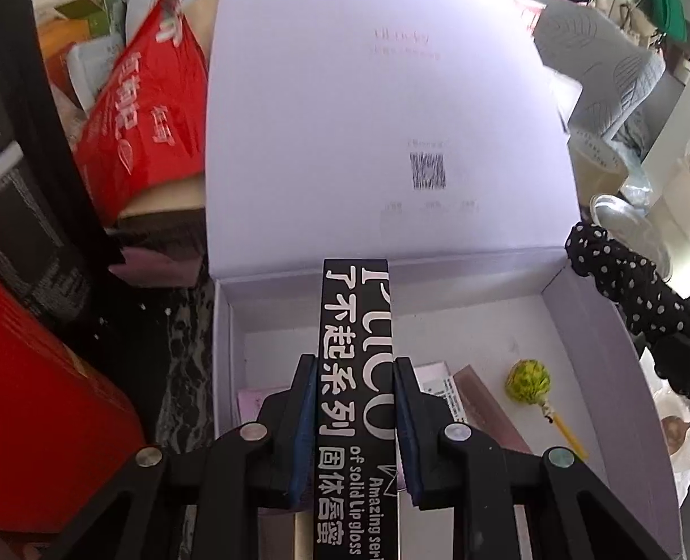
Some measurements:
**Question:** the surface at <369, 316> vs the surface at <473, 383>, which is further away
**Answer:** the surface at <473, 383>

**Question:** Which is nearest the camera out of the surface at <622, 276> and the surface at <536, 162>?
**Answer:** the surface at <622, 276>

**Question:** Can you tell how far the surface at <150, 28> is from the camera?
**Answer:** 15.8 centimetres

**Question:** Under 9 centimetres from the camera, the surface at <518, 265>? Yes or no?
**Answer:** no

